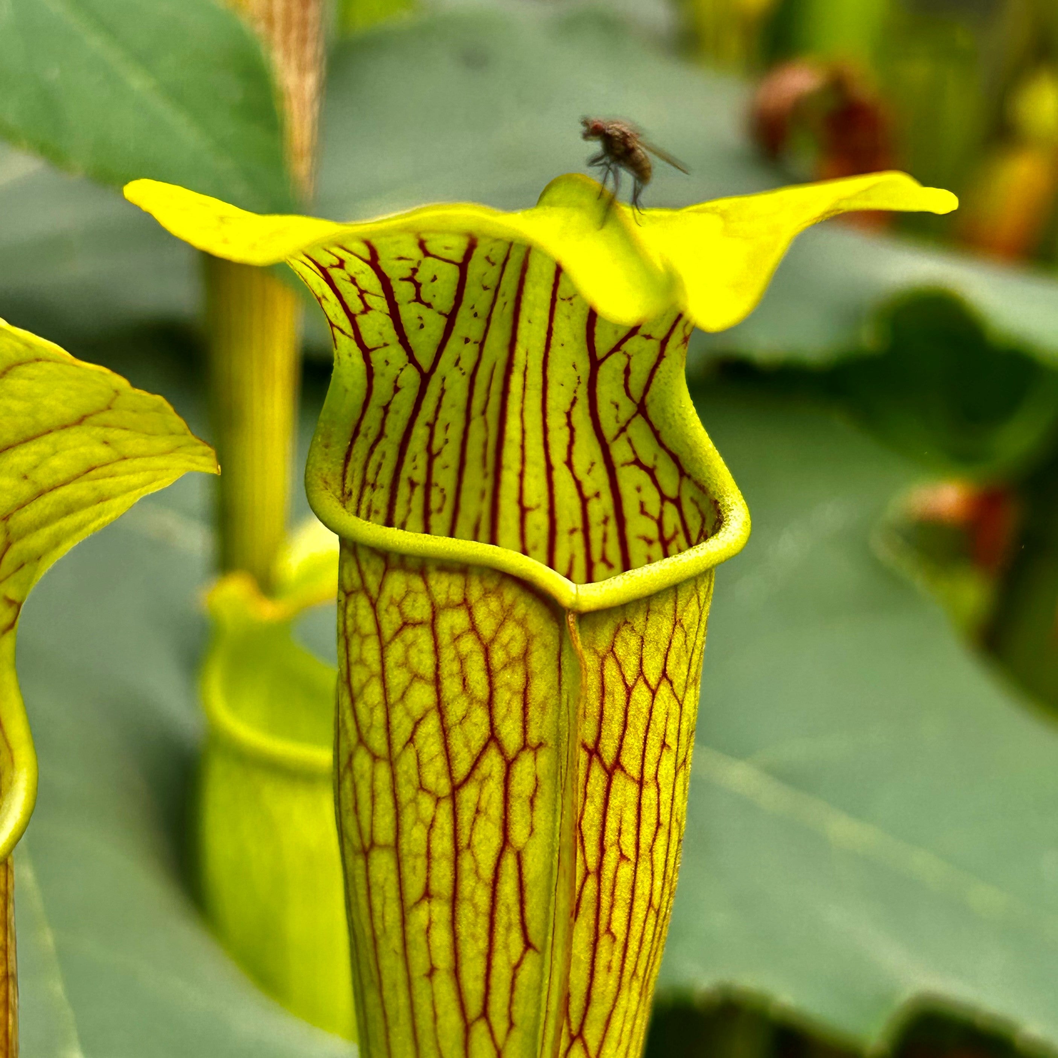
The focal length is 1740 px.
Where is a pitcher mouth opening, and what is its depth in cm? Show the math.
Position in the image: (534, 567)
Endpoints: (315, 513), (734, 554)
Span in the image = sqrt((734 - 315)^2 + (554 - 513)^2) = 421 px
Actual span ≈ 2.8 cm
Distance from the camera = focal length * actual span / span in the image = 1740 * 2.8 / 421 = 11.6 cm
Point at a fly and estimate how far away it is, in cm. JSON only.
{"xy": [624, 155], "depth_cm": 12.6}
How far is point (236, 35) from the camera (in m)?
0.152
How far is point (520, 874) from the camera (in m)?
0.120
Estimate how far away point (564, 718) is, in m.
0.117
